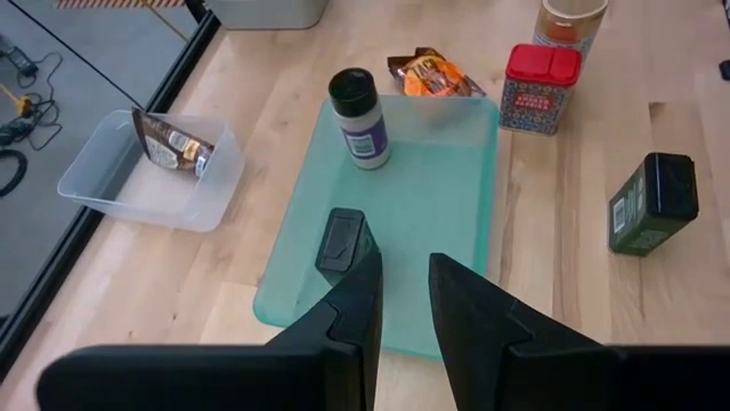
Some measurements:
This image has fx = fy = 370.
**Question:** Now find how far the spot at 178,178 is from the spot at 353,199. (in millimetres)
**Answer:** 237 mm

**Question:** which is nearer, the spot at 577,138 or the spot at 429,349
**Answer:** the spot at 429,349

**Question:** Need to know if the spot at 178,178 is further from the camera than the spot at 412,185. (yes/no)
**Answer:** yes

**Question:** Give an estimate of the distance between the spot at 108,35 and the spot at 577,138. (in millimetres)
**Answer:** 2894 mm

